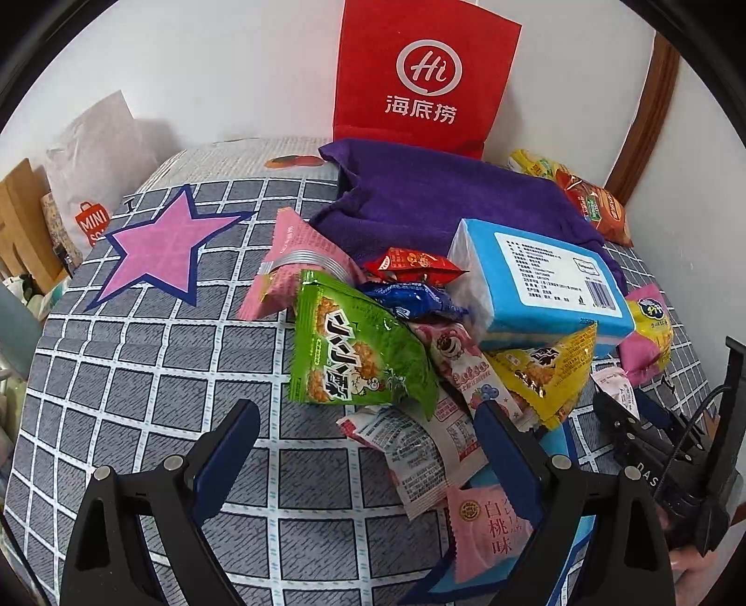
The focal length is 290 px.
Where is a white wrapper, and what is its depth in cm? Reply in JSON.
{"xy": [410, 451], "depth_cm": 12.4}
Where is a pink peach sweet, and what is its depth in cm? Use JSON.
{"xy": [489, 526], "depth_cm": 10.4}
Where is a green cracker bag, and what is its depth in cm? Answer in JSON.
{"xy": [359, 344], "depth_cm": 13.3}
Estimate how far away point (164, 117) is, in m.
0.31
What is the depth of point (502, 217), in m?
0.31
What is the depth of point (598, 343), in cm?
17.4
